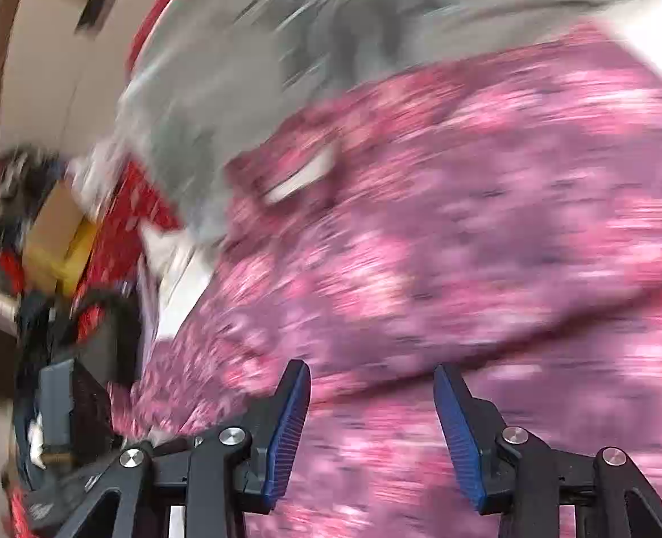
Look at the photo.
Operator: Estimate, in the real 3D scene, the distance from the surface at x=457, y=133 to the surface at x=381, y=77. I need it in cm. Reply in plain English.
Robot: The surface at x=381, y=77 lies at a distance from the surface at x=457, y=133 of about 7.8 centimeters.
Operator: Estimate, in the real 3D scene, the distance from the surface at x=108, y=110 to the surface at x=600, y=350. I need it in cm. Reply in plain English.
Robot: The surface at x=600, y=350 lies at a distance from the surface at x=108, y=110 of about 98.1 centimeters.
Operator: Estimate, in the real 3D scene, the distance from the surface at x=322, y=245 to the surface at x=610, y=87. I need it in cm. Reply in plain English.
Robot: The surface at x=610, y=87 lies at a distance from the surface at x=322, y=245 of about 22.0 centimeters.
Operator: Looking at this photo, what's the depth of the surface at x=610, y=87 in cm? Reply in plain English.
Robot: The camera's distance to the surface at x=610, y=87 comes out to 13.1 centimeters.
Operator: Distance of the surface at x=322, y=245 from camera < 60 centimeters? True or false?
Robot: true
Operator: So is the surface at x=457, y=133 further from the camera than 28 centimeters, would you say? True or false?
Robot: false
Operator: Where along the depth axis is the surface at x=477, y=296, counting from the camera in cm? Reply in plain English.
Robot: The z-distance from the camera to the surface at x=477, y=296 is 15.4 centimeters.
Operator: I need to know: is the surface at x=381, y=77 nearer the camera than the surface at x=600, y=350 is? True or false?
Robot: false
